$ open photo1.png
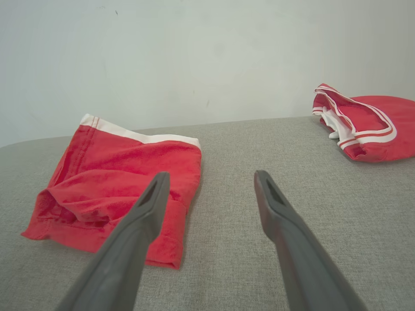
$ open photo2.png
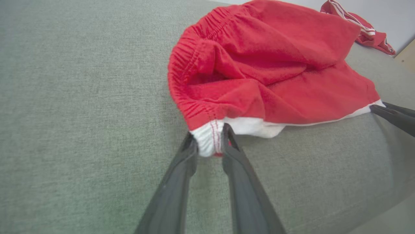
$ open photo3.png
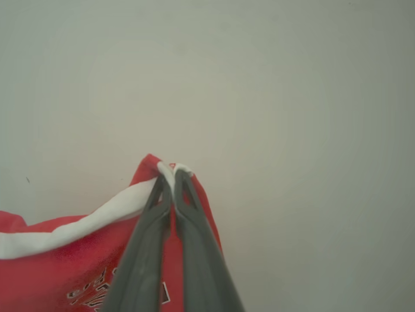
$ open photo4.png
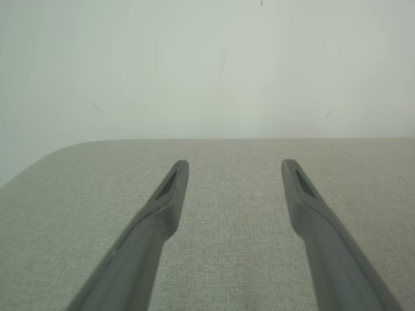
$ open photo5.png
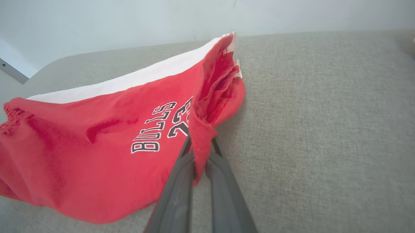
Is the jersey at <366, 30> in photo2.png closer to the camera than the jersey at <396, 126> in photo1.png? no
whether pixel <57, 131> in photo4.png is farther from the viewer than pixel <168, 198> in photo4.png yes
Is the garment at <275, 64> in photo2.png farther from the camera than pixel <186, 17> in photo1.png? no
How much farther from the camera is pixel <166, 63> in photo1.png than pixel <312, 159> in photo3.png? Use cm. 33.9 centimeters
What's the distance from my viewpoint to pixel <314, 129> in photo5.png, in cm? 13.5 centimeters
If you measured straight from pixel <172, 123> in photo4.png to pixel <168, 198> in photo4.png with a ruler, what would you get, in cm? 56.0 centimeters
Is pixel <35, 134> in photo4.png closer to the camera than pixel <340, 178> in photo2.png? no
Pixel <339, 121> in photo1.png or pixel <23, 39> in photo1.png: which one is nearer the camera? pixel <339, 121> in photo1.png
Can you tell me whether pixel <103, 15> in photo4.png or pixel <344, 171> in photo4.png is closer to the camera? pixel <344, 171> in photo4.png
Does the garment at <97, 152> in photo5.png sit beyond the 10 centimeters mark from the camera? yes
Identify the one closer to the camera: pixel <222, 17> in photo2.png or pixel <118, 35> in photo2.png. pixel <222, 17> in photo2.png
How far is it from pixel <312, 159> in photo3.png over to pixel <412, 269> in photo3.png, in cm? 17.5 centimeters
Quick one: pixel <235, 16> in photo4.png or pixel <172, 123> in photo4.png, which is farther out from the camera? pixel <172, 123> in photo4.png
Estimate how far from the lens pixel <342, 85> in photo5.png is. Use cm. 15.3 centimeters
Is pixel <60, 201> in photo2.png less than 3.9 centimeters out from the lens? no
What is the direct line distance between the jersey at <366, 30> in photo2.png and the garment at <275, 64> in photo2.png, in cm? 39.4 centimeters
